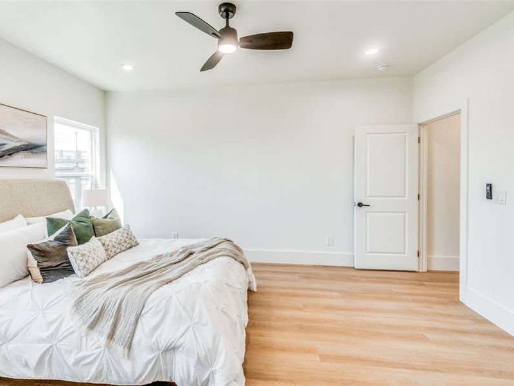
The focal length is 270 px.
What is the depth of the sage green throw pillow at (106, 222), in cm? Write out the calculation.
Endpoints: (93, 227), (119, 217)
True size ≈ 28.5 cm
Size in the image = sqrt((119 - 93)^2 + (227 - 217)^2) = 28 px
Depth = focal length * true size / size in the image = 270 * 28.5 / 28 = 274.8 cm
